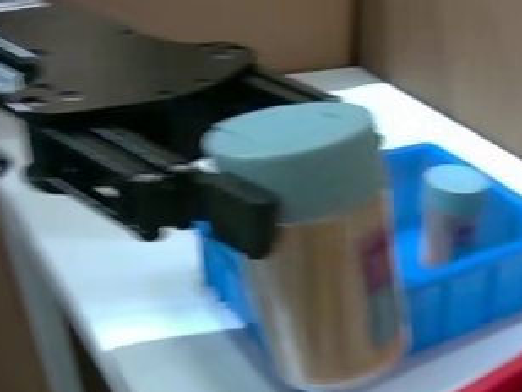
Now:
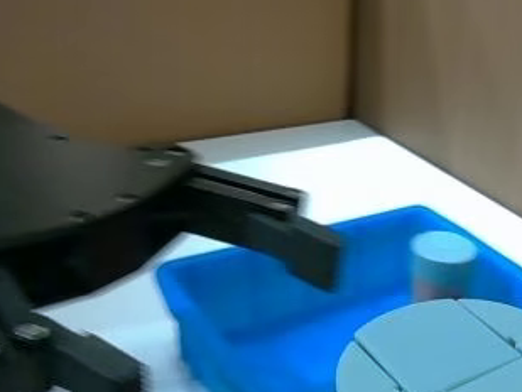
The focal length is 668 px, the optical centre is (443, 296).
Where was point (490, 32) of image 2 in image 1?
out of view
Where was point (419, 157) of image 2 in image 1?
[424, 104]
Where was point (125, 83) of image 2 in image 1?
[135, 25]
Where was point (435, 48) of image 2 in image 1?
out of view
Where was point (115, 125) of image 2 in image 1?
hidden
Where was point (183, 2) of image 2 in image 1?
out of view
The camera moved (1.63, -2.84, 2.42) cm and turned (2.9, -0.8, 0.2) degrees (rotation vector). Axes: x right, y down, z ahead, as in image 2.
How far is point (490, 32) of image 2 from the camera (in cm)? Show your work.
In image 1: out of view, so can't triangulate
Estimated depth ≈ 71.4 cm
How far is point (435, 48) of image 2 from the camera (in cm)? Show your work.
In image 1: out of view, so can't triangulate
Estimated depth ≈ 78.6 cm
